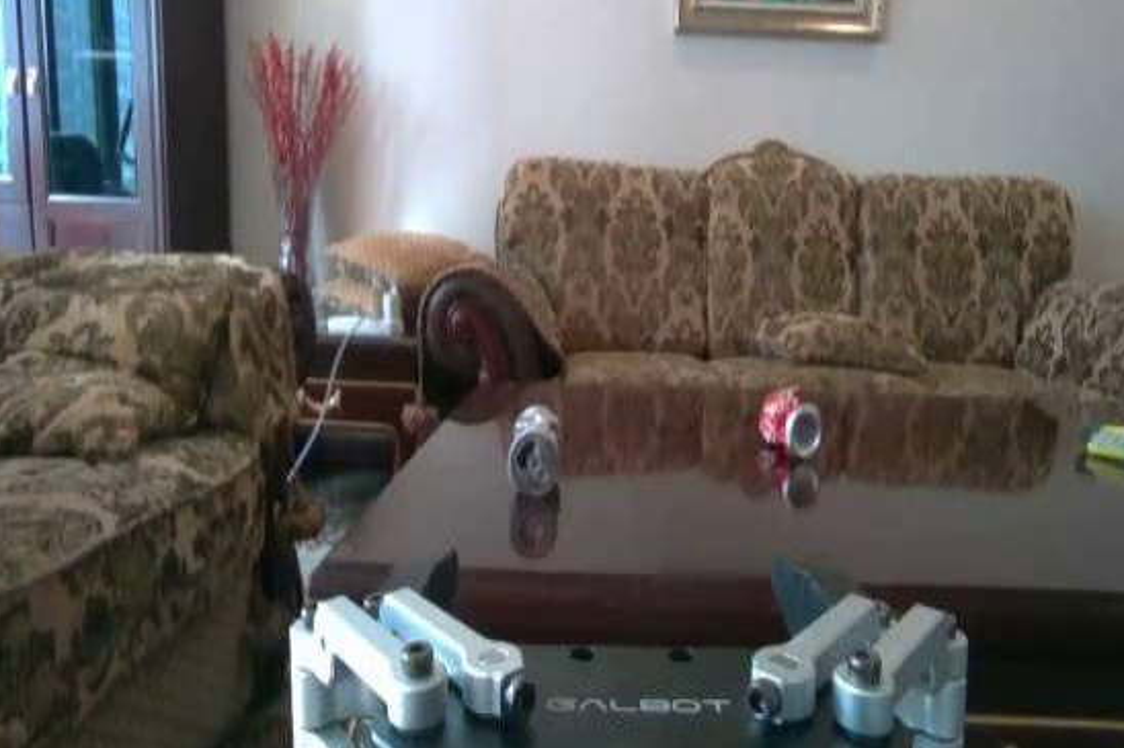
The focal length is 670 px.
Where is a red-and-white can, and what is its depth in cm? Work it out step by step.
Location: (790, 421)
Endpoints: (790, 388), (790, 455)
Size in the image = 455 - 388 = 67 px
Real size ~ 9.7 cm
Distance = focal length * real size / size in the image = 670 * 9.7 / 67 = 97.0 cm
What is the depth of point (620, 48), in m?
2.63
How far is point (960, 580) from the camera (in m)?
0.57
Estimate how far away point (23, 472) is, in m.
0.91
